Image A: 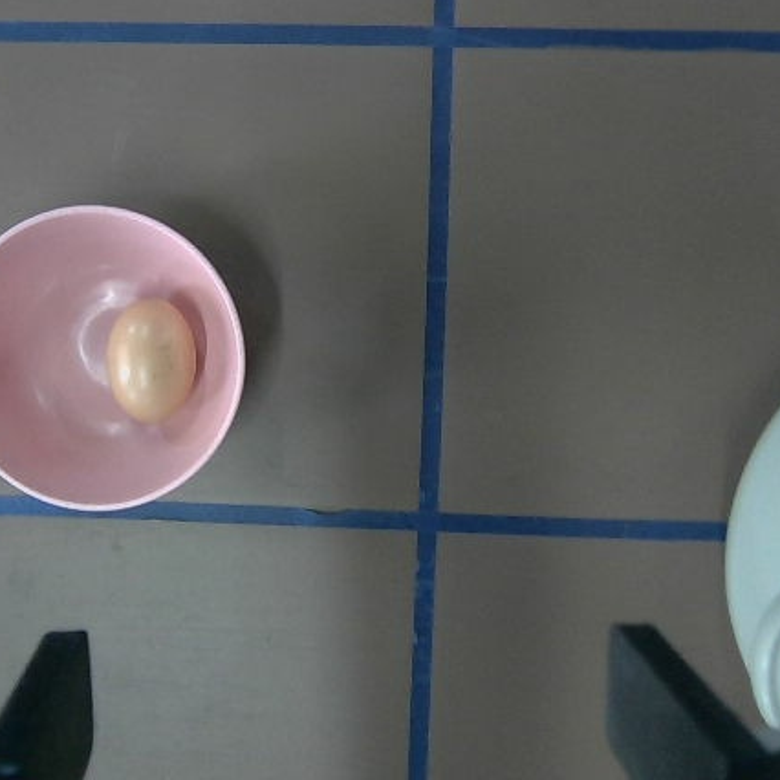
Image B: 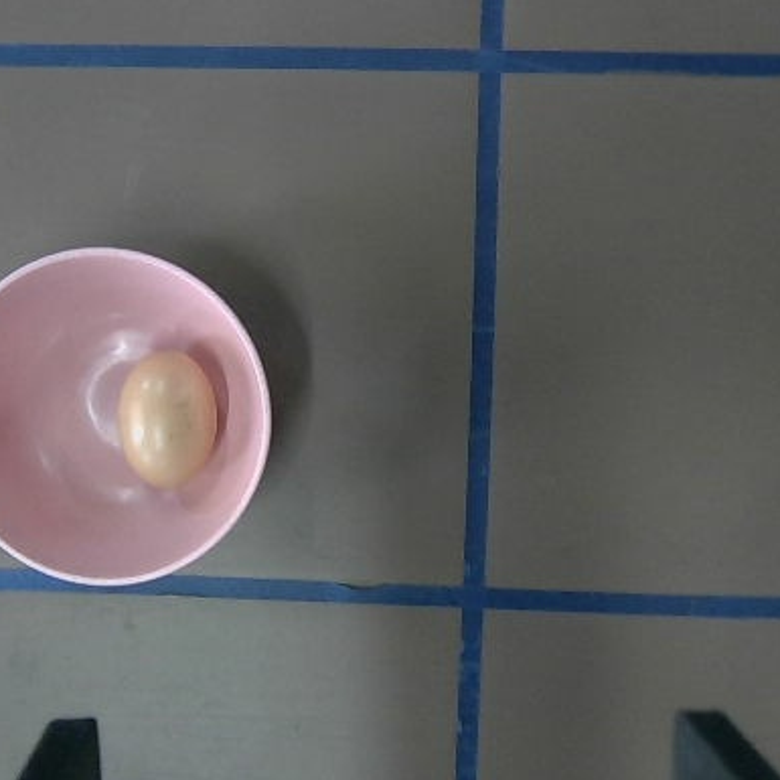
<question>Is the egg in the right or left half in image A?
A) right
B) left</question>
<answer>B</answer>
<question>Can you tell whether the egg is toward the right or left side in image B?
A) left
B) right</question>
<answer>A</answer>
